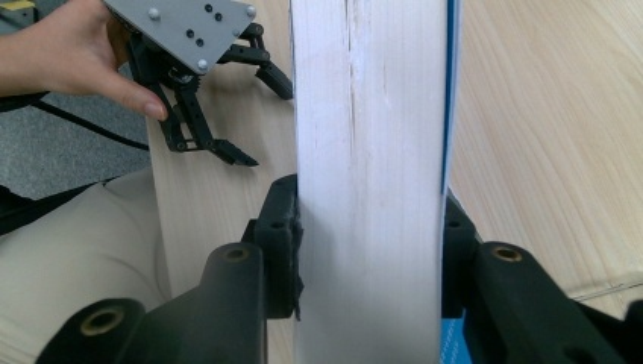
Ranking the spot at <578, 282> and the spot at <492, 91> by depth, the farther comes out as the spot at <492, 91>.
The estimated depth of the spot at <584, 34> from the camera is 35 centimeters.
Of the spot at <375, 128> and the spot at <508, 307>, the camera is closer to the spot at <508, 307>.
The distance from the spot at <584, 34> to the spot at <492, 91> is 13 centimeters.
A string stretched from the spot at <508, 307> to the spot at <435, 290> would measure 2 centimeters.
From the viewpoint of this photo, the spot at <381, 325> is 8 centimeters away.
